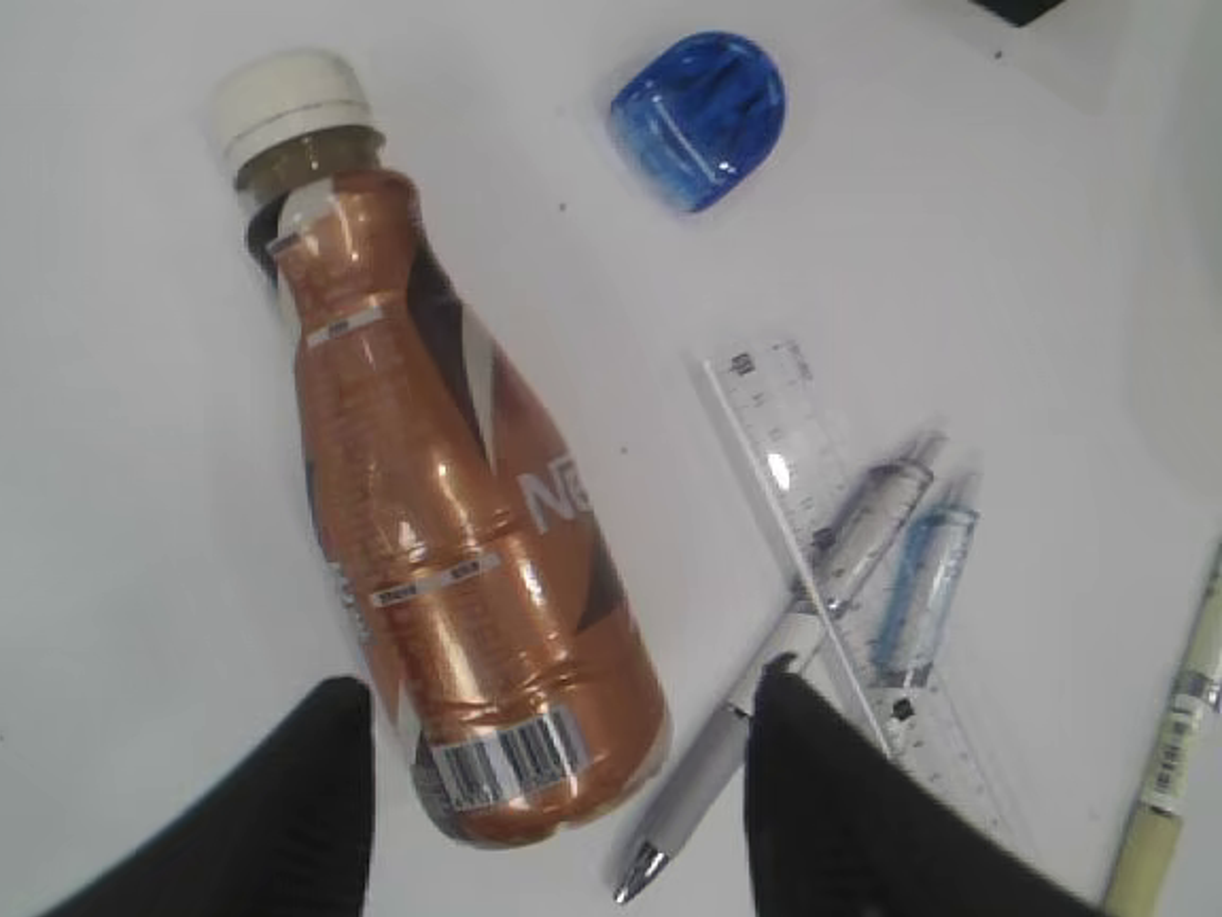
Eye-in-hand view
- how long the bottle at (x=461, y=540) in real life
Report lengths in centimetres.
= 16.0
- How wide is the bottle at (x=461, y=540), for grasping purposes in centimetres?
= 4.9
- Between the pen at (x=889, y=493) and the bottle at (x=461, y=540), which is further from where the shot was taken?
= pen
- So how far is the bottle at (x=461, y=540) from the pen at (x=889, y=493) in centimetres?
= 13.3
